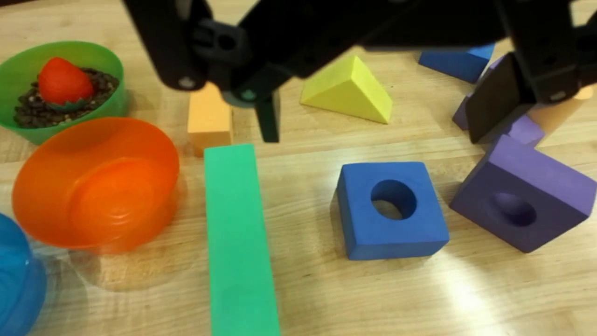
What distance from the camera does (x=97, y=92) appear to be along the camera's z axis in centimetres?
38.1

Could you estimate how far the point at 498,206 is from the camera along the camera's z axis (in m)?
0.314

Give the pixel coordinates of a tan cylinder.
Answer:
(557,112)

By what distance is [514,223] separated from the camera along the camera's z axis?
0.303m

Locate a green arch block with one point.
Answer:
[240,242]

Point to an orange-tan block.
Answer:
(210, 116)

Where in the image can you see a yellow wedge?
(347, 91)
